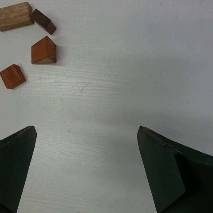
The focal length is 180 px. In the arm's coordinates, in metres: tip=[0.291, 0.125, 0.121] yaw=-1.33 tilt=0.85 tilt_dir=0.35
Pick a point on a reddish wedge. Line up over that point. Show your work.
Reddish wedge: at (43, 50)
Where the gripper would land: (96, 118)
Offset right in the picture ≈ -0.072 m
Offset up in the picture ≈ 0.098 m
Picture right, in the arm's axes = (cos(yaw), sin(yaw)) = (cos(-1.33), sin(-1.33)) = (0.238, -0.971)
Picture up, in the arm's axes = (-sin(yaw), cos(yaw)) = (0.971, 0.238)
Move = offset right * picture right + offset up * picture up = -0.072 * (0.238, -0.971) + 0.098 * (0.971, 0.238) = (0.078, 0.093) m
Target = tip + move = (0.291, 0.125) + (0.078, 0.093) = (0.369, 0.218) m
Length of the move = sqrt(0.078^2 + 0.093^2) = 0.121 m
Lined up to begin with (within 0.02 m)? 0.121 >= 0.02, so no
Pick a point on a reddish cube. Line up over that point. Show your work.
Reddish cube: at (13, 75)
Where the gripper would land: (96, 118)
Offset right in the picture ≈ -0.128 m
Offset up in the picture ≈ 0.067 m
Picture right, in the arm's axes = (cos(yaw), sin(yaw)) = (cos(-1.33), sin(-1.33)) = (0.238, -0.971)
Picture up, in the arm's axes = (-sin(yaw), cos(yaw)) = (0.971, 0.238)
Move = offset right * picture right + offset up * picture up = -0.128 * (0.238, -0.971) + 0.067 * (0.971, 0.238) = (0.035, 0.140) m
Target = tip + move = (0.291, 0.125) + (0.035, 0.140) = (0.326, 0.265) m
Length of the move = sqrt(0.035^2 + 0.140^2) = 0.144 m
Lined up to begin with (within 0.02 m)? 0.144 >= 0.02, so no
